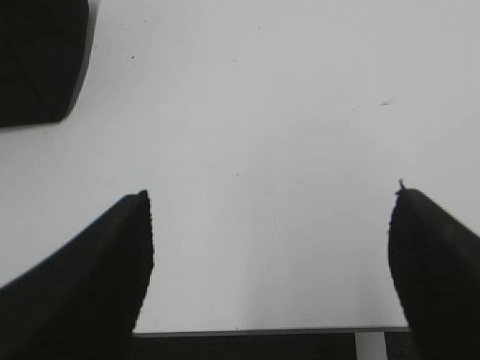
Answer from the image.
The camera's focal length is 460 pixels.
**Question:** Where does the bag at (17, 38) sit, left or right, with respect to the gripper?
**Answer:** left

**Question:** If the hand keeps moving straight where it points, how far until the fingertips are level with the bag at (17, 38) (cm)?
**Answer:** 24.1

